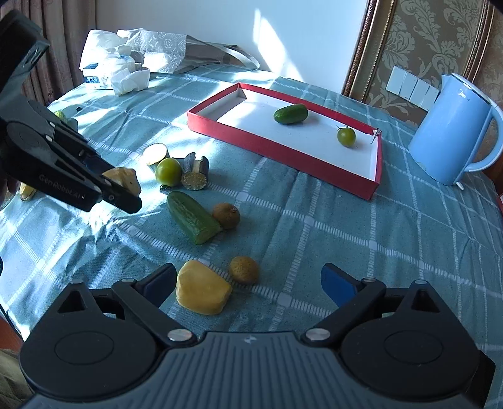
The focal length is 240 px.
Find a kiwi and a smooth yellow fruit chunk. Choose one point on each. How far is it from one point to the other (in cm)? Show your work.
Kiwi: pixel (226, 213), depth ≈ 24.6 cm
Smooth yellow fruit chunk: pixel (203, 291), depth ≈ 19.1 cm
Difference across the image ≈ 6.8 cm
Depth difference = 24.6 − 19.1 = 5.5 cm
Straight-line distance = √(difference across the image² + depth difference²) = √(6.8² + 5.5²) = 8.7 cm
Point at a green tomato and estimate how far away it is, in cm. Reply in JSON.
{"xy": [168, 172], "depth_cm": 27.3}
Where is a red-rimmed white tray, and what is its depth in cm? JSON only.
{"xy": [238, 115], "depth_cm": 41.8}
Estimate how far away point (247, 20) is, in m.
0.644
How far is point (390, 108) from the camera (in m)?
0.612
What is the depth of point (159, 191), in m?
0.283
